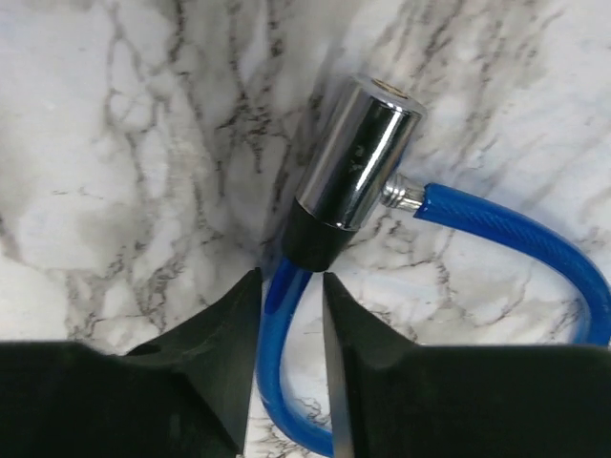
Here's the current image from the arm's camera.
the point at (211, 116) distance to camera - 11.3 cm
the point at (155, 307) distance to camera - 15.9 cm
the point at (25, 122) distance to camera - 10.9 cm
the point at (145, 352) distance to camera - 7.2 cm
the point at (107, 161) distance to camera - 11.9 cm
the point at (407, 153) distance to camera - 12.7 cm
